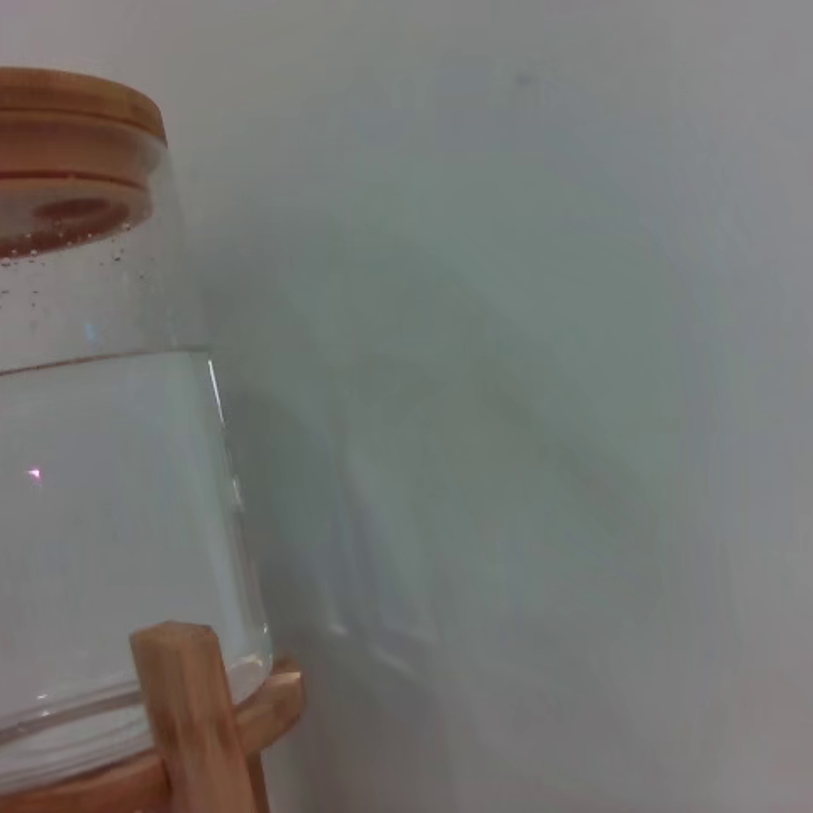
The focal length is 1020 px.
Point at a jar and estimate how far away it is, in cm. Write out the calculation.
Pixel: (68, 507)
Endpoints: (82, 77), (82, 771)
Apparent size = 771 − 77 = 694 px
True size ≈ 22.6 cm
Distance = focal length × true size / apparent size = 1020 × 22.6 / 694 = 33.2 cm
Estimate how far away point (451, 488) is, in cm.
44.9
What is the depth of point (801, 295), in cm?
36.8
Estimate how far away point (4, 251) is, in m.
0.344
